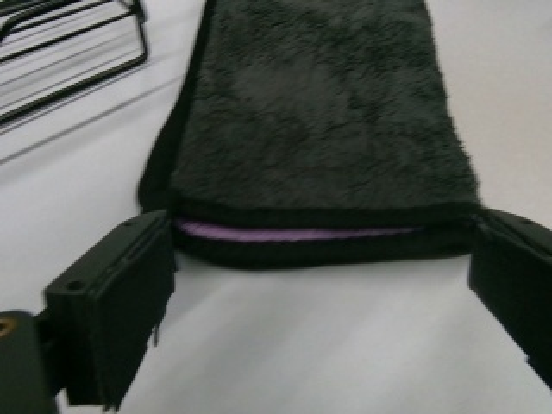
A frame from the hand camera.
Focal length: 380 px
- Is the thin purple strip at (288, 233) out past 0.37 metres from the camera?
[A] Yes [B] No
- [B]
- depth of the spot at (242, 335) relative to the spot at (88, 395), how much more
[A] 0.081 metres [B] 0.033 metres [C] 0.052 metres [D] 0.021 metres
- [A]
- Not the pixel distance, the real one: how far is the spot at (290, 75) from the thin purple strip at (288, 233)?
[A] 0.096 metres [B] 0.196 metres
- [A]
- between the spot at (290, 75) and the spot at (478, 306) which is further from camera
[A] the spot at (290, 75) [B] the spot at (478, 306)
- [A]
